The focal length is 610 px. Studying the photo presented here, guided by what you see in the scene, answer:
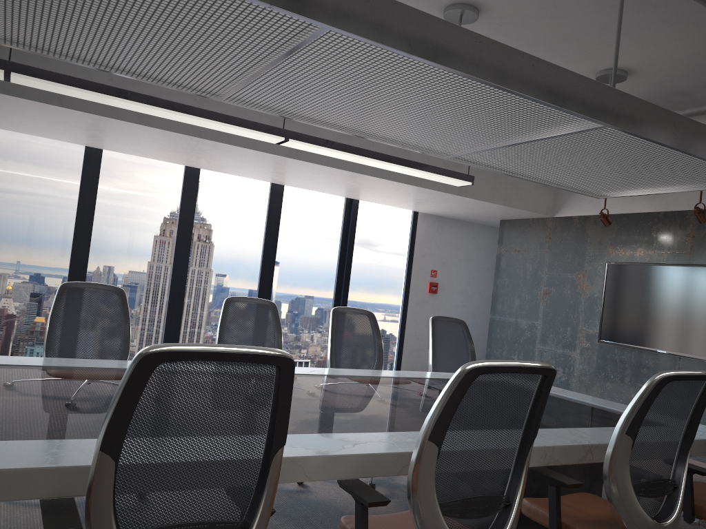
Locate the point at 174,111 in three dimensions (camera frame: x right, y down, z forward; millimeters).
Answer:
(-1324, -1140, 4543)

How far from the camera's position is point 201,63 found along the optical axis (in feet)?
9.63

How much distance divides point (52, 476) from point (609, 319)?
21.4ft

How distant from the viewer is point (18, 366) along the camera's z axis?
3.04 m

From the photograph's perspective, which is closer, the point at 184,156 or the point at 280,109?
the point at 280,109

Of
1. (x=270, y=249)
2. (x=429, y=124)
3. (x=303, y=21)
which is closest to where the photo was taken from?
(x=303, y=21)

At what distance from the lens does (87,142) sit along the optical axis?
21.7ft

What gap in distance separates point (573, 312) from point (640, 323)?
1.01 metres

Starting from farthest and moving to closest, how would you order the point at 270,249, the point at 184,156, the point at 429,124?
the point at 270,249 > the point at 184,156 > the point at 429,124

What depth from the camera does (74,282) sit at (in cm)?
381

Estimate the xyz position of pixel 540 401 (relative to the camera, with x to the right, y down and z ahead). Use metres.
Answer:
(0.62, 0.46, 2.04)

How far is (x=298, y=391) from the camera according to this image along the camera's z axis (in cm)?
323

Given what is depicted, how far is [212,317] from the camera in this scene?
7.81 meters

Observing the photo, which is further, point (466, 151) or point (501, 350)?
point (501, 350)

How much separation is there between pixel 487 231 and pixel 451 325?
502 cm

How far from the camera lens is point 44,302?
685 centimetres

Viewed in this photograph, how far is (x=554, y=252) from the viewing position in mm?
7967

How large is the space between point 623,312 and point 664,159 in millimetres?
3541

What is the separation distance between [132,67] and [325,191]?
5.02 metres

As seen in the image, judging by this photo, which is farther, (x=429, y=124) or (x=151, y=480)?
(x=429, y=124)

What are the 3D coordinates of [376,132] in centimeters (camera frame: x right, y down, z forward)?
(15, -83, 386)

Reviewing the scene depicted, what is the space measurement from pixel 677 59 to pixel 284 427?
179 inches

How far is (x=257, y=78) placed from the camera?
3065 millimetres
